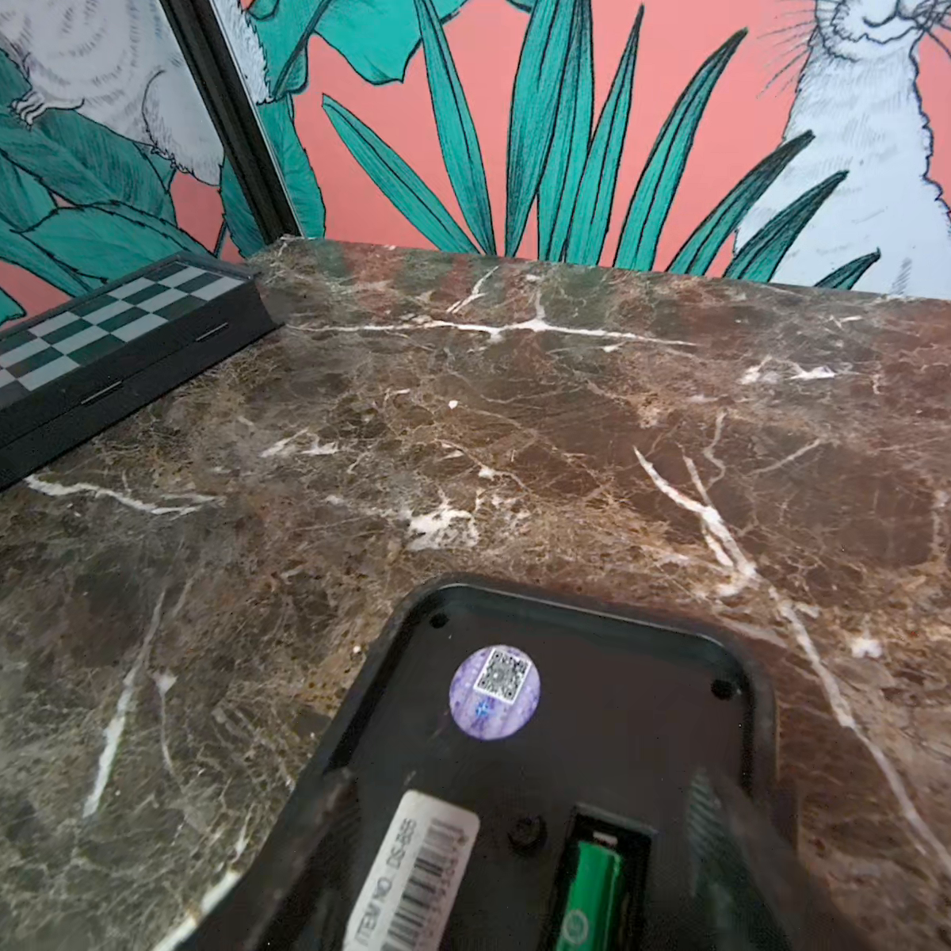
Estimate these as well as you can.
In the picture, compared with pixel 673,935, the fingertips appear higher.
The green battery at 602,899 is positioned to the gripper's right.
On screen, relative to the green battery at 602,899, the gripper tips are higher.
